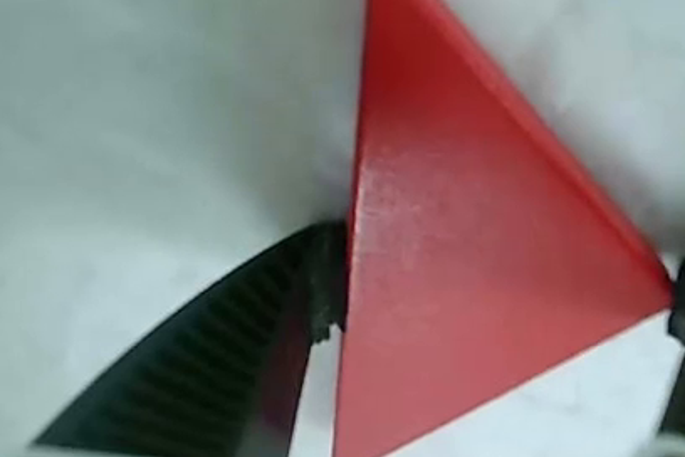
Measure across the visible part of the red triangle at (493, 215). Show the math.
Actual span ≈ 4.3 cm
Edge pixels: (353, 205), (631, 226)
Apparent span = √((631 − 353)² + (226 − 205)²) = 279 px
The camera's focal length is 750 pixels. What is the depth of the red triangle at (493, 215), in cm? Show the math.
Distance = focal length × actual span / apparent span = 750 × 4.3 / 279 = 11.6 cm
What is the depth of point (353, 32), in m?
0.106
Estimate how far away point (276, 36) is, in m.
0.108
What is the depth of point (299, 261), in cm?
11.4
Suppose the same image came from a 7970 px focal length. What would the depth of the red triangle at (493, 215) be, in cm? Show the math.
Distance = focal length × actual span / apparent span = 7970 × 4.3 / 279 = 122.8 cm
